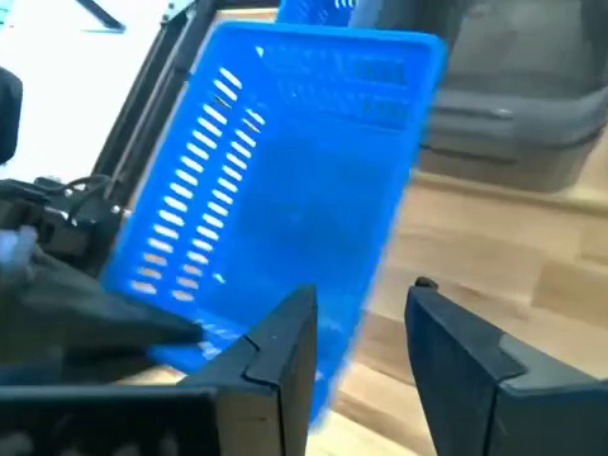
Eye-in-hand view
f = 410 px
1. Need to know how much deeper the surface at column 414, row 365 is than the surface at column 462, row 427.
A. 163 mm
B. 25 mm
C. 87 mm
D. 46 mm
B
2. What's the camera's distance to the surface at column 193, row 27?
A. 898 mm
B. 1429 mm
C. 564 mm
C
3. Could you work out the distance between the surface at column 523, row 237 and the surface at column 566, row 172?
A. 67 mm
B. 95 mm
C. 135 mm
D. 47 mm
B
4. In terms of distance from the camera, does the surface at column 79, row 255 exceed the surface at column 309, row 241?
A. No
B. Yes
B
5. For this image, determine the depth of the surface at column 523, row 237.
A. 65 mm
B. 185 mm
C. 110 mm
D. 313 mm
D
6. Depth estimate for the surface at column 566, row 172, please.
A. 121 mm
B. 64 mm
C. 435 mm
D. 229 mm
D
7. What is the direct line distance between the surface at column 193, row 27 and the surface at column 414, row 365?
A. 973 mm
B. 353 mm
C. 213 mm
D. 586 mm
D
